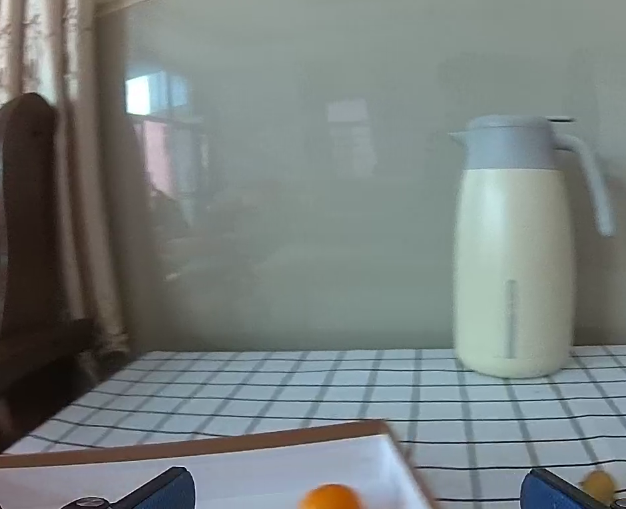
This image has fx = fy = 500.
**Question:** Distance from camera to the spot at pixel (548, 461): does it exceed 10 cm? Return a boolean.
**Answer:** True

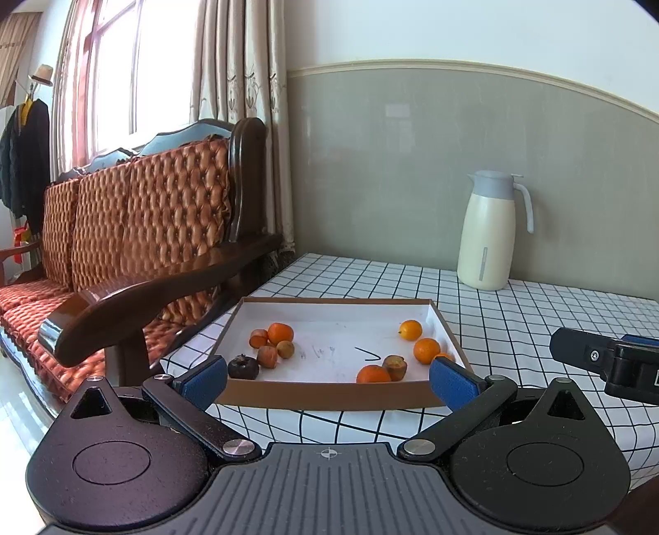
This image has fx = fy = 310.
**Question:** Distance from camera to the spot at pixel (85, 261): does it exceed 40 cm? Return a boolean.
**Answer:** True

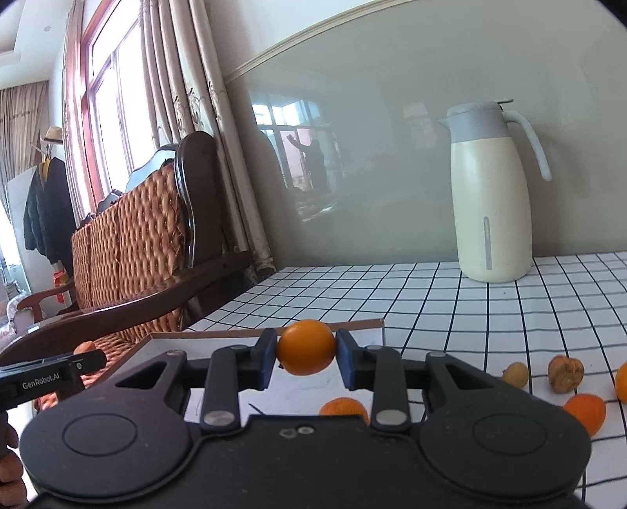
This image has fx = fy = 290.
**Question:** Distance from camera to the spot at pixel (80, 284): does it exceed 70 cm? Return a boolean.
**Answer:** True

